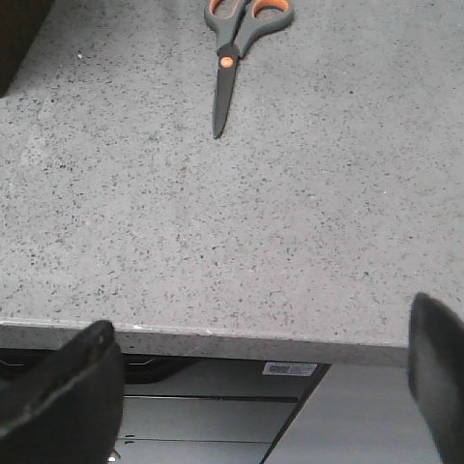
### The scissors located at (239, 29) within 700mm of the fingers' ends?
yes

